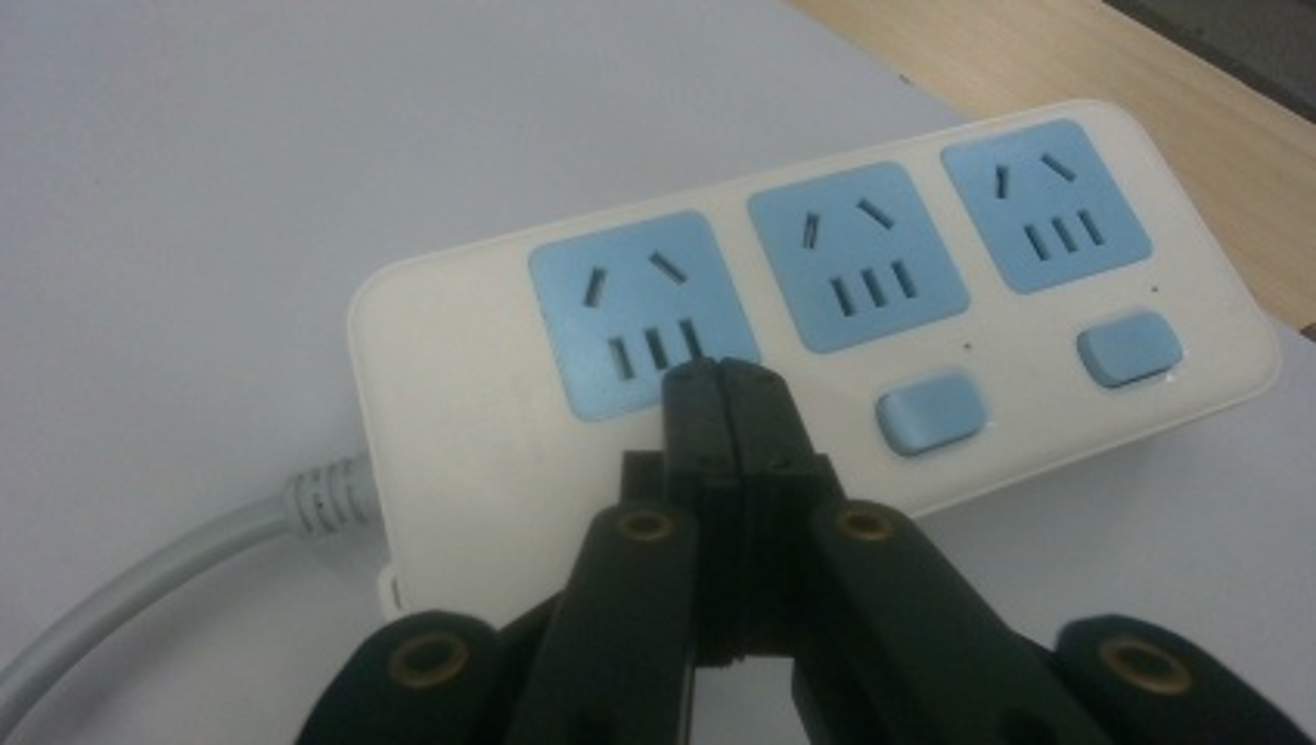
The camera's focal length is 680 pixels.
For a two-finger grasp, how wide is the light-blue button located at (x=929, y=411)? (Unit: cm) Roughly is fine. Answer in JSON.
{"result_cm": 1}
